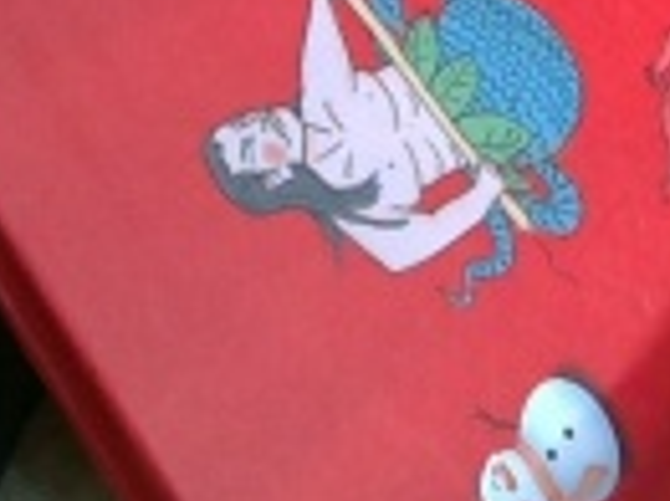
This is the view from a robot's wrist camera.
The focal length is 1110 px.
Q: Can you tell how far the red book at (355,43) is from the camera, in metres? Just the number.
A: 0.084
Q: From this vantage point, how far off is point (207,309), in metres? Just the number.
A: 0.075
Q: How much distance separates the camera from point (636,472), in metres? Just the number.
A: 0.085
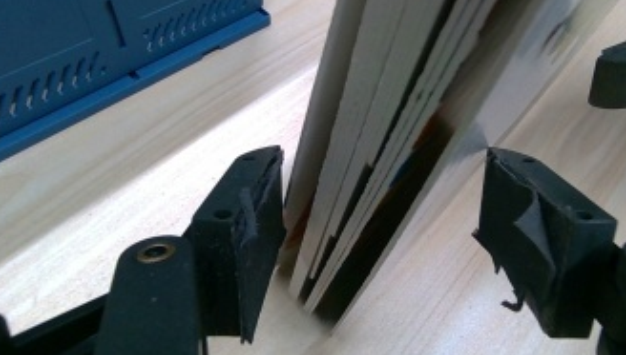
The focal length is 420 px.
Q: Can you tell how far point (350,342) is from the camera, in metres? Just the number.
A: 0.158
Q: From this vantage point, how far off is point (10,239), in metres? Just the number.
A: 0.167
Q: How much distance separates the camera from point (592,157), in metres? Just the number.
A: 0.218
